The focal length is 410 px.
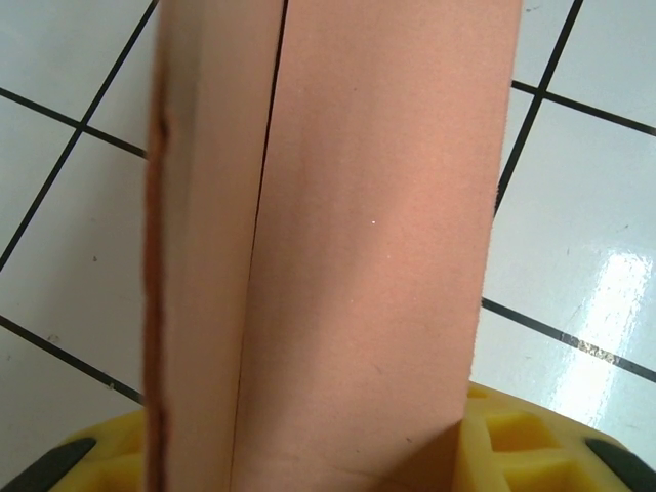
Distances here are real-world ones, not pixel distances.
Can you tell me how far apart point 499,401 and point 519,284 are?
10.4 cm

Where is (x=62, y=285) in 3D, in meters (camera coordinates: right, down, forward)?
(-0.124, 0.017, 0.189)

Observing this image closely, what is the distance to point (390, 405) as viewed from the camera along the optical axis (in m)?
0.07

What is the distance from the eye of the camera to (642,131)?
176 mm

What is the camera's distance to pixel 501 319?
16.7 centimetres

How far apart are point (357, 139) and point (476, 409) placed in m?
0.05

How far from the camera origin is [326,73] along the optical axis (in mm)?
64

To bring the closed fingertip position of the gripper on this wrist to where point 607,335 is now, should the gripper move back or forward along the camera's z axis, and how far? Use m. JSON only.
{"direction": "forward", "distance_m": 0.067}

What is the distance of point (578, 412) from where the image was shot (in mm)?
157

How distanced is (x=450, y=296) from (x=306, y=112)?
38mm

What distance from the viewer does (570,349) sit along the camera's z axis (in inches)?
6.36

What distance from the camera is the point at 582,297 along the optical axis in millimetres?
165

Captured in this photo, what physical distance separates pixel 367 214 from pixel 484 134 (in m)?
0.02

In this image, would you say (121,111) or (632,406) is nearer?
(632,406)

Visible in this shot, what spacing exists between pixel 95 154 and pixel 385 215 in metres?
0.19

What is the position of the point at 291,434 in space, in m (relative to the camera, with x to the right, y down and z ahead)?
(-0.006, 0.030, 0.065)

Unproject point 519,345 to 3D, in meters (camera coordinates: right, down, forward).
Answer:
(0.078, 0.040, 0.164)

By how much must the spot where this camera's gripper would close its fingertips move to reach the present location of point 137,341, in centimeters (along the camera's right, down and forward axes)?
(-8.6, 0.8, 8.7)

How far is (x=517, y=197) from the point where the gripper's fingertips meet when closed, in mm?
129

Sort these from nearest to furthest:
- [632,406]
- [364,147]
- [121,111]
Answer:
[364,147] → [632,406] → [121,111]

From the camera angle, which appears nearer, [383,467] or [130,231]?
[383,467]

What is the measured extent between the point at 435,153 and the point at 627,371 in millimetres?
151

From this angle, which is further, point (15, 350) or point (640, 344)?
point (15, 350)

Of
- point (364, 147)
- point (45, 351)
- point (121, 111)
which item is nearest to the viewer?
point (364, 147)

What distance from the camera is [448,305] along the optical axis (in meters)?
0.07

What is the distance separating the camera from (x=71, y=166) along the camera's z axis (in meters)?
0.20

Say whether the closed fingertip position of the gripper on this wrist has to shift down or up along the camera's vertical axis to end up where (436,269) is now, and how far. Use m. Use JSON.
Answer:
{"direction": "up", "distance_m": 0.031}
